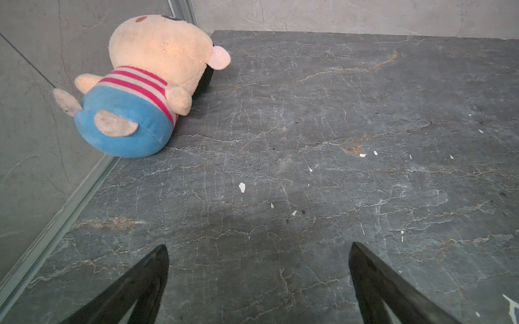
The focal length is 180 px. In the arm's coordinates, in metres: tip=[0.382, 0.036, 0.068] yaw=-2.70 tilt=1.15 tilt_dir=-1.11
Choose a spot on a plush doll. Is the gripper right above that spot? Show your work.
Plush doll: pixel (165, 56)
Spot straight below the gripper: (262, 276)
Error right in the picture ≈ -0.094 m
Error up in the picture ≈ 0.175 m
Picture right, in the arm's axes = (cos(yaw), sin(yaw)) = (cos(-2.70), sin(-2.70)) = (-0.904, -0.427)
Picture up, in the arm's axes = (-sin(yaw), cos(yaw)) = (0.427, -0.904)
Move = error right * picture right + error up * picture up = -0.094 * (-0.904, -0.427) + 0.175 * (0.427, -0.904) = (0.160, -0.118) m
New position = tip + move = (0.382, 0.036) + (0.160, -0.118) = (0.542, -0.082) m
Distance to move = sqrt(0.160^2 + (-0.118)^2) = 0.199 m
Lined up (within 0.02 m)? 0.199 >= 0.02, so no
